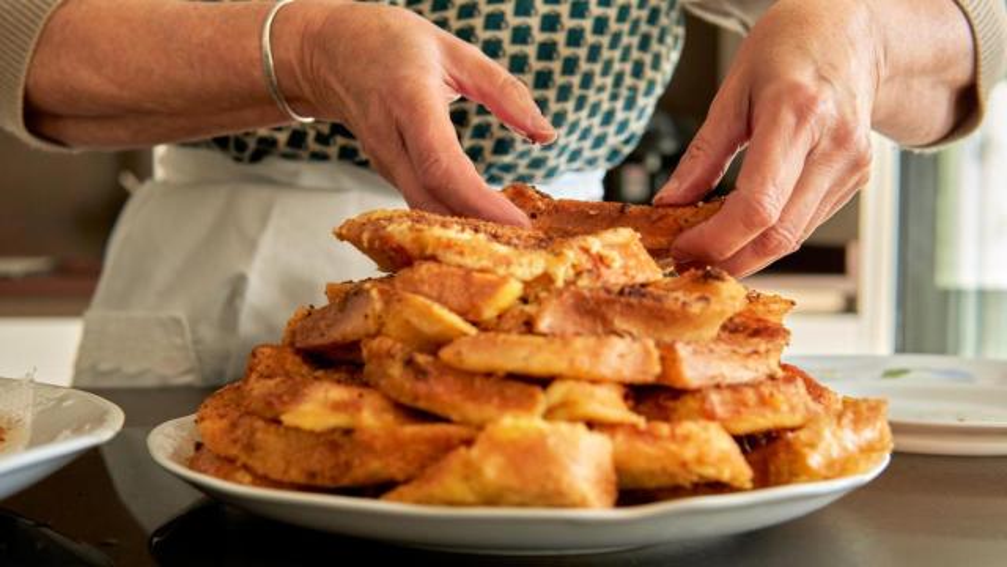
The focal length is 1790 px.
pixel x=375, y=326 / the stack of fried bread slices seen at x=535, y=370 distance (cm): 7.8
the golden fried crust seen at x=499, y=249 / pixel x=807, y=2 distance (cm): 33.3
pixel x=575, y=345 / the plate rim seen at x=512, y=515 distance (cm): 7.9
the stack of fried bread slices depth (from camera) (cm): 67.6
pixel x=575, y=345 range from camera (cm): 67.8
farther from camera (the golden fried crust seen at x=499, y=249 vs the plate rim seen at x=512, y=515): golden fried crust
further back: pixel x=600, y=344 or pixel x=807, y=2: pixel x=807, y=2
